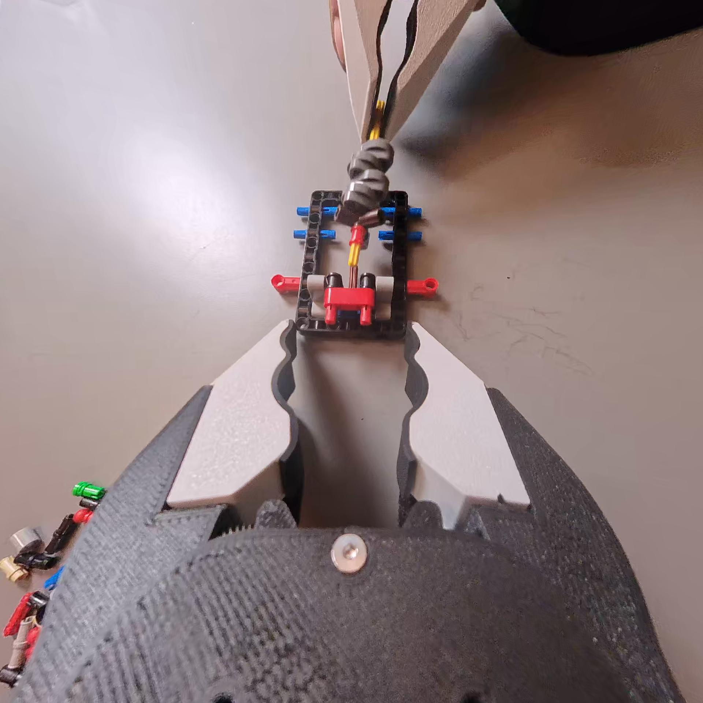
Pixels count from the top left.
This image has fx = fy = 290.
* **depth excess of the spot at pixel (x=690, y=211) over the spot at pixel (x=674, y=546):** 1.6 inches.
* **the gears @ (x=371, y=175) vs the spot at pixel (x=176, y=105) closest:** The gears @ (x=371, y=175).
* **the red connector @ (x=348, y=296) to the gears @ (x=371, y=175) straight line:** 2.1 inches.
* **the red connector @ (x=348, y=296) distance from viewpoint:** 5.2 inches.
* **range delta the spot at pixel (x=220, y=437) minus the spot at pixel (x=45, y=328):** -3.7 inches.
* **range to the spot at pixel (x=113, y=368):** 6.3 inches.
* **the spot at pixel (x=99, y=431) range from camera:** 5.9 inches.
